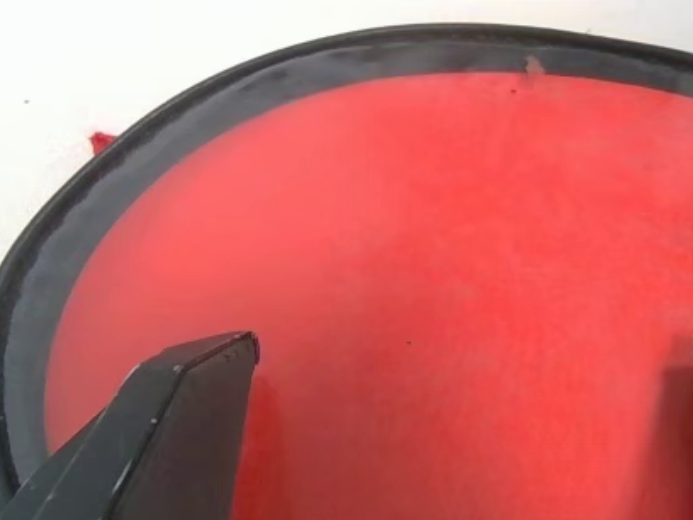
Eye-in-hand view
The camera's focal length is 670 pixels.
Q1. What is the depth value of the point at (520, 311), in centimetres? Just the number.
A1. 11.4

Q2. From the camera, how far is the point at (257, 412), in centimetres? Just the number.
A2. 10.8

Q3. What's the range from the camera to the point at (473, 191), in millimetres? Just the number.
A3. 135

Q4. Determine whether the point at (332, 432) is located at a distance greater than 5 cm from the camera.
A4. Yep.

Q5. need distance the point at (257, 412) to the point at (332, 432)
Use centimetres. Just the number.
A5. 1.3

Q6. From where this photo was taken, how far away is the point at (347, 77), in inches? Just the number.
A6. 6.4

